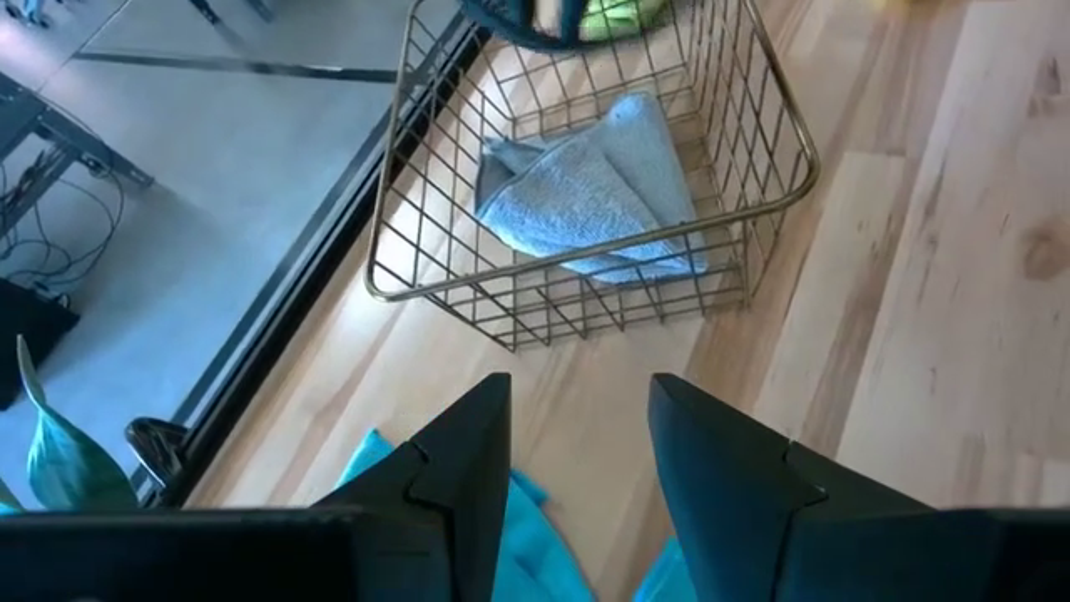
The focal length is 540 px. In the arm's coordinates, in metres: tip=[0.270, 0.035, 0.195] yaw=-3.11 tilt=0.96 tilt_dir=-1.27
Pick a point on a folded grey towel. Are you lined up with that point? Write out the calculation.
Folded grey towel: at (596, 191)
Going straight down, the gripper lands at: (704, 548)
Gap right in the image ≈ -0.029 m
Gap up in the image ≈ 0.203 m
Image right, in the arm's axes = (cos(yaw), sin(yaw)) = (cos(-3.11), sin(-3.11)) = (-1.000, -0.032)
Image up, in the arm's axes = (-sin(yaw), cos(yaw)) = (0.032, -1.000)
Move = gap right × image right + gap up × image up = -0.029 × (-1.000, -0.032) + 0.203 × (0.032, -1.000) = (0.035, -0.202) m
New position = tip + move = (0.270, 0.035) + (0.035, -0.202) = (0.305, -0.167) m
Distance to move = √(0.035² + (-0.202)²) = 0.205 m
Lined up (within 0.02 m)? 0.205 ≥ 0.02, so no
